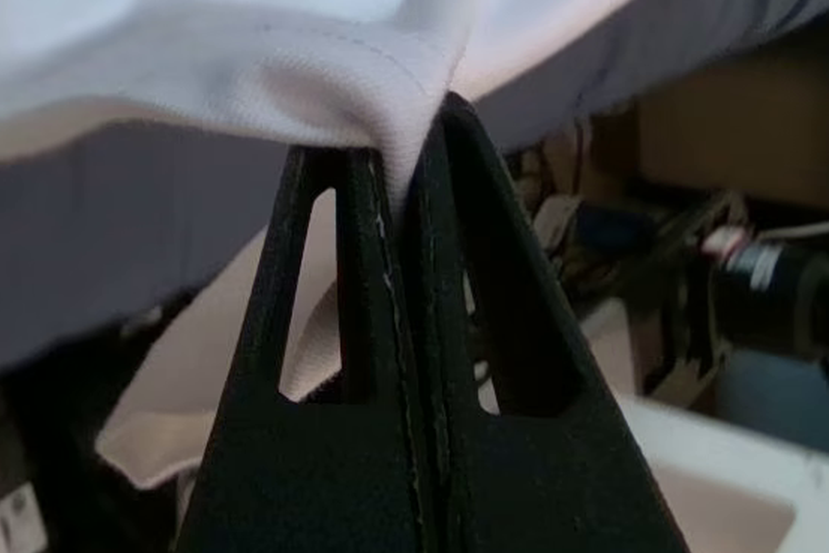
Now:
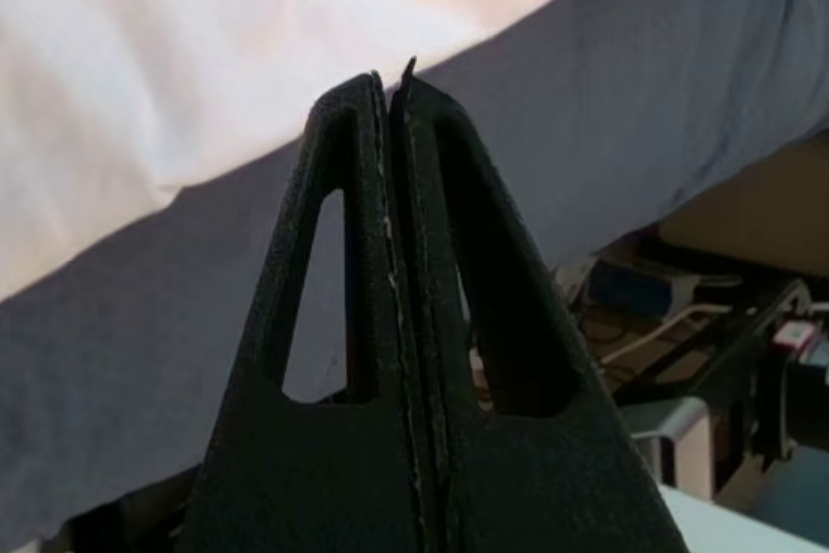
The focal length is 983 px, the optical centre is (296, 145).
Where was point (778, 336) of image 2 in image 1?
[707, 243]
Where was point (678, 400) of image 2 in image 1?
[598, 303]
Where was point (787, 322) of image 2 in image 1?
[717, 229]
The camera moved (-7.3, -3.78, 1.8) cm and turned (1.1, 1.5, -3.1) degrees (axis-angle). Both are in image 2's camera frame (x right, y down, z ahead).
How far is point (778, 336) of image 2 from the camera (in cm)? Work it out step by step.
In image 1: (707, 243)
Lens distortion: small
Without the rotation = (707, 243) rotated by (-1.1, -1.5, 3.1) degrees = (672, 282)
Parallax in x = 672 - 778 = -106 px
Pixels from centre = 672 - 296 = 376 px
Depth = (focal length * move right - pixels from centre * move ahead) / parallax = (983 * (-7.3) - 376 * 1.8) / (-106) = (-7175.9 - 676.8) / (-106) = -7852.7 / (-106) = 74.1 cm
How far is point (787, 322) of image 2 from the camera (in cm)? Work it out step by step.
In image 1: (717, 229)
Lens distortion: small
Without the rotation = (717, 229) rotated by (-1.1, -1.5, 3.1) degrees = (682, 269)
Parallax in x = 682 - 787 = -105 px
Pixels from centre = 682 - 296 = 386 px
Depth = (focal length * move right - pixels from centre * move ahead) / parallax = (983 * (-7.3) - 386 * 1.8) / (-105) = (-7175.9 - 694.8) / (-105) = -7870.7 / (-105) = 75.0 cm
